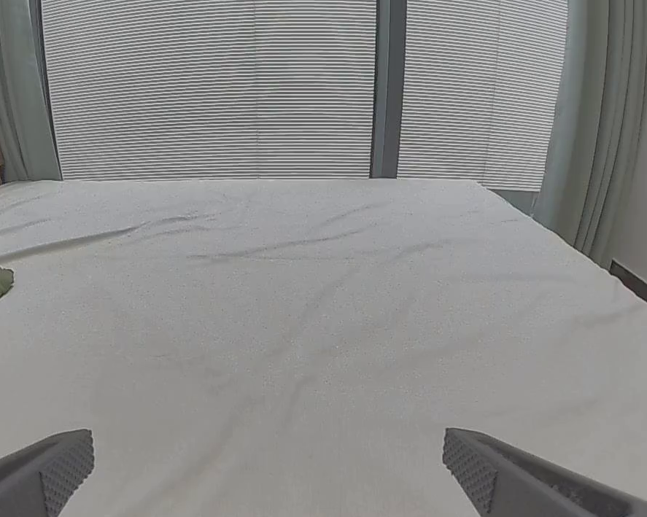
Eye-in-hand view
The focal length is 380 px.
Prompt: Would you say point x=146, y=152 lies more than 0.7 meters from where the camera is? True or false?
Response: true

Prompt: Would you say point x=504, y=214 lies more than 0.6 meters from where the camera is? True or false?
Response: true

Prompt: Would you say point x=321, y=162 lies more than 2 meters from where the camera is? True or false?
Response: false

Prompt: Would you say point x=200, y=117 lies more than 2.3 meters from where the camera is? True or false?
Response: false

